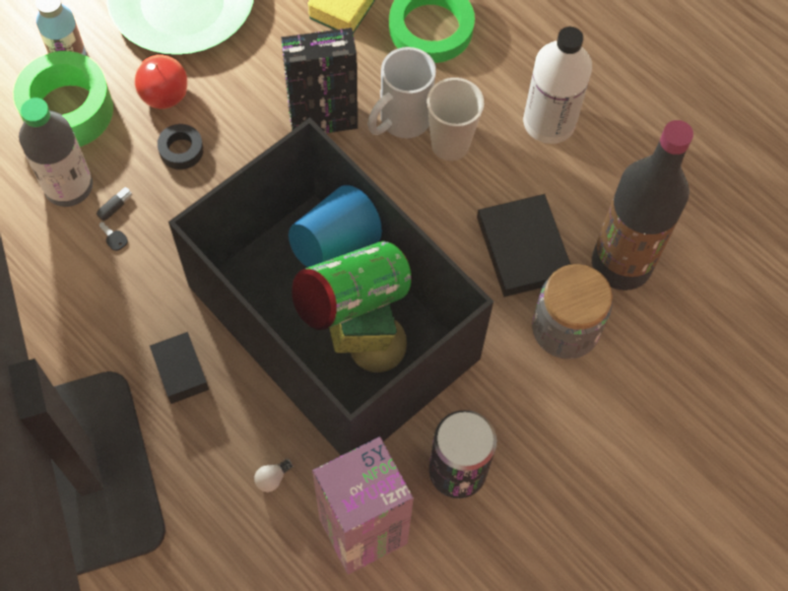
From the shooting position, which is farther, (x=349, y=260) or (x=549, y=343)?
(x=549, y=343)

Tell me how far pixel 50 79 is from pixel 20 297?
0.970ft

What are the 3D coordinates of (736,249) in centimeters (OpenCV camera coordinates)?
(42.1, -5.6, 153.3)

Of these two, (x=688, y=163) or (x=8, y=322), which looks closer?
(x=8, y=322)

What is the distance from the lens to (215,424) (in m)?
1.429

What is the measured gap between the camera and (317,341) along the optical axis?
1.470 meters

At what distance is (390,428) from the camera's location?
4.603 ft

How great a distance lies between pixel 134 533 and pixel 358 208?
1.421 feet

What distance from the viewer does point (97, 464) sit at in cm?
138.9

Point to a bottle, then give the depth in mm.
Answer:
[558,88], 1476 mm

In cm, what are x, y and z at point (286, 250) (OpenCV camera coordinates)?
(-13.1, -5.5, 151.7)

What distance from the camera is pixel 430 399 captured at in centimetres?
143.8

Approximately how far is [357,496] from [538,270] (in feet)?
1.394

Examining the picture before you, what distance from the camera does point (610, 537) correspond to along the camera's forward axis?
1.385 metres

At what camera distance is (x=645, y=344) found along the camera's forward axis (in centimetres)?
148.0

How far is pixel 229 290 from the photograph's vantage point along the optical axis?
1.318 meters

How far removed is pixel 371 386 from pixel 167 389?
23.3cm

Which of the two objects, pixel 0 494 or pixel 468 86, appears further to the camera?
pixel 468 86
